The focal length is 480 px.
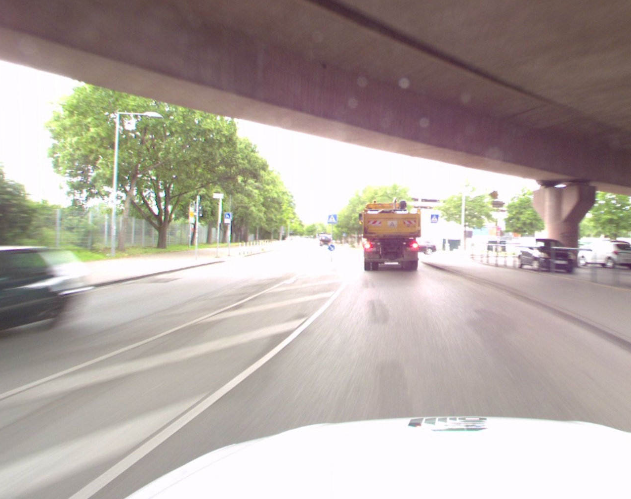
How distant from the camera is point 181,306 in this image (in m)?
12.0

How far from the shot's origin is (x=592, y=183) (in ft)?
81.1

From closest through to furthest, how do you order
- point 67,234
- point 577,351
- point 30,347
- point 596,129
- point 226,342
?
point 577,351 < point 226,342 < point 30,347 < point 596,129 < point 67,234

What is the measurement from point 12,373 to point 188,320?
351 cm

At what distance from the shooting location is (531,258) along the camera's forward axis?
19.2m

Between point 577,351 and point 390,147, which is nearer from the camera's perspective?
point 577,351

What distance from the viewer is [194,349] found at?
7.43 m

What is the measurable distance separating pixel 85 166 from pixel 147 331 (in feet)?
97.1

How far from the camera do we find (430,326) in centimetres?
787

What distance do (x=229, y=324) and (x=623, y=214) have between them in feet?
140

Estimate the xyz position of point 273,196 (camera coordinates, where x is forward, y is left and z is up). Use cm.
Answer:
(7812, 549, 811)

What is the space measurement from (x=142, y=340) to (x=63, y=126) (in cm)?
2724

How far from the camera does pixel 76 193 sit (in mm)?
35555

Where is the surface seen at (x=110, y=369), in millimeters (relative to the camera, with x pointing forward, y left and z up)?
(6536, 2271, -1388)

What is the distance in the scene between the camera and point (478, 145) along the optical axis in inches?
822

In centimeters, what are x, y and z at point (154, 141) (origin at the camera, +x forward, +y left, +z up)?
(3537, 996, 708)

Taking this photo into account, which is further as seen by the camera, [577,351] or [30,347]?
[30,347]

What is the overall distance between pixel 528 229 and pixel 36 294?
60.3 m

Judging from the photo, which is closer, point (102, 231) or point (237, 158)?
point (102, 231)

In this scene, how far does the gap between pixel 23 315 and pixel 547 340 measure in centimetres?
805

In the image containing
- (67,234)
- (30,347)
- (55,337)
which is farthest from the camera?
(67,234)

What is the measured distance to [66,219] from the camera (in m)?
36.0

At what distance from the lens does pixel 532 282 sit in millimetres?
13179
